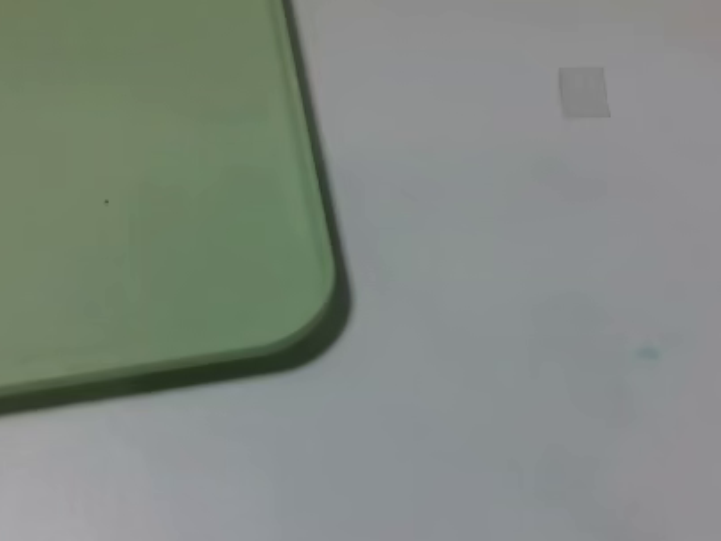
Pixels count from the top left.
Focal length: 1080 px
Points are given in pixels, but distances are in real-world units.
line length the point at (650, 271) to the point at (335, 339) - 12.9 cm
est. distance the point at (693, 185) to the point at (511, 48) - 10.5 cm
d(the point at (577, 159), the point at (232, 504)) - 20.7 cm
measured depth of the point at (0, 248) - 43.3 cm
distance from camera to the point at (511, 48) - 49.8 cm
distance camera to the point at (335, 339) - 41.2 cm
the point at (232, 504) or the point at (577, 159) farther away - the point at (577, 159)
